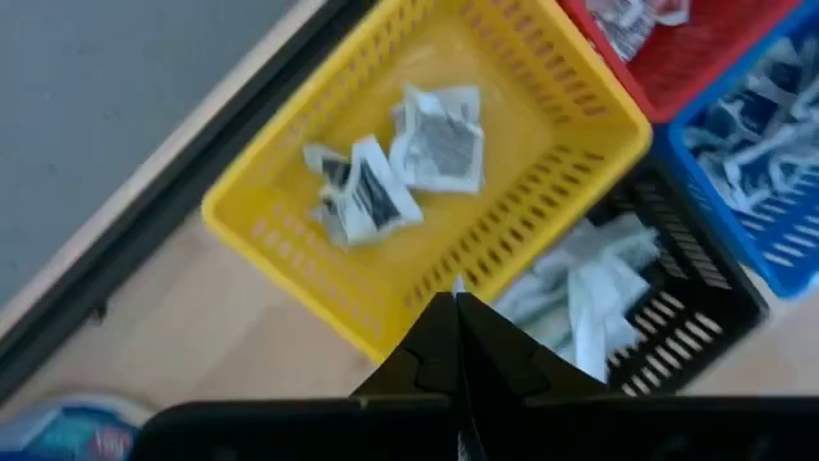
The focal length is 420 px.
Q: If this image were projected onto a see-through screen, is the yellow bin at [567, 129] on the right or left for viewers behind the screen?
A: left
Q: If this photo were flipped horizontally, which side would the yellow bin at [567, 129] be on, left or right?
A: left
